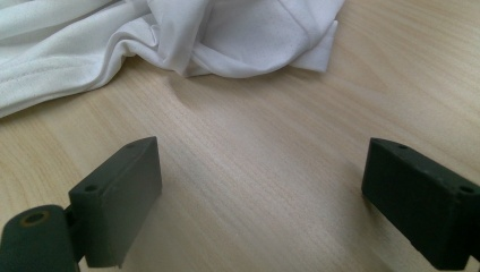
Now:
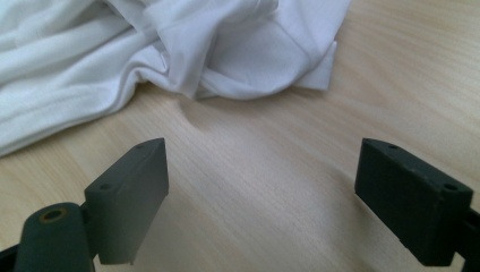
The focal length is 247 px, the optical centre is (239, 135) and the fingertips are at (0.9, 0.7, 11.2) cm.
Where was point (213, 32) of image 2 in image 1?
[207, 3]
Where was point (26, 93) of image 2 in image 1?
[1, 61]
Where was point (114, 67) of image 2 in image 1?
[100, 38]
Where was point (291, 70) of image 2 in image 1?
[289, 49]
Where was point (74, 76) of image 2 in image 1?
[55, 45]
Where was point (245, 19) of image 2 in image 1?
out of view
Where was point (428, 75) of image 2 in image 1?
[429, 61]
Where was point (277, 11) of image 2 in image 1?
out of view
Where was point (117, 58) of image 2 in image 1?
[103, 28]
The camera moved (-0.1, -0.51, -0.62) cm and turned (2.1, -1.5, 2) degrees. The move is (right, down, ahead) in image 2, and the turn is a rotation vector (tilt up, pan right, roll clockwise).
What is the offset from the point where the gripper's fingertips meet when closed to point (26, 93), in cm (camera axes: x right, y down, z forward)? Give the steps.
Same point in image 1: (1, 61)
Lens distortion: small
With the camera's turn undone = (1, 61) rotated by (-2.1, 1.5, -2) degrees = (13, 80)
Parallax in x = 13 - 26 = -13 px
Pixels from centre = 13 - 239 = -226 px
Depth = (focal length · move right - pixels from centre · move ahead) / parallax = (247 · (-0.1) - (-226) · (-0.62)) / (-13) = (-24.7 - 140.12) / (-13) = -164.82 / (-13) = 12.7 cm
Right of the camera ≈ -11.1 cm
Down from the camera ≈ -2.2 cm
From the fingertips = (right, down, depth) - fingertips = (-11.1, -2.2, 12.7) - (0.9, 0.7, 11.2) = (-12.0, -2.9, 1.5) cm
Between the fingers? no
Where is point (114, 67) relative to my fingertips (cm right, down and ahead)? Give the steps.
Same point in image 1: (100, 38)
Lens distortion: small
With the camera's turn undone = (100, 38) rotated by (-2.1, 1.5, -2) degrees = (107, 54)
Parallax in y = 54 - 67 = -13 px
Pixels from centre = 54 - 135 = -81 px
Depth = (focal length · move down - pixels from centre · move ahead) / parallax = (247 · (-0.51) - (-81) · (-0.62)) / (-13) = (-125.97 - 50.22) / (-13) = -176.19 / (-13) = 13.6 cm
Right of the camera = (x - centre x) · depth / focal length = (114 - 239) · 13.6 / 247 = -6.9 cm
Down from the camera = (y - centre y) · depth / focal length = (67 - 135) · 13.6 / 247 = -3.7 cm
From the fingertips = (right, down, depth) - fingertips = (-6.9, -3.7, 13.6) - (0.9, 0.7, 11.2) = (-7.8, -4.4, 2.4) cm
Between the fingers? no
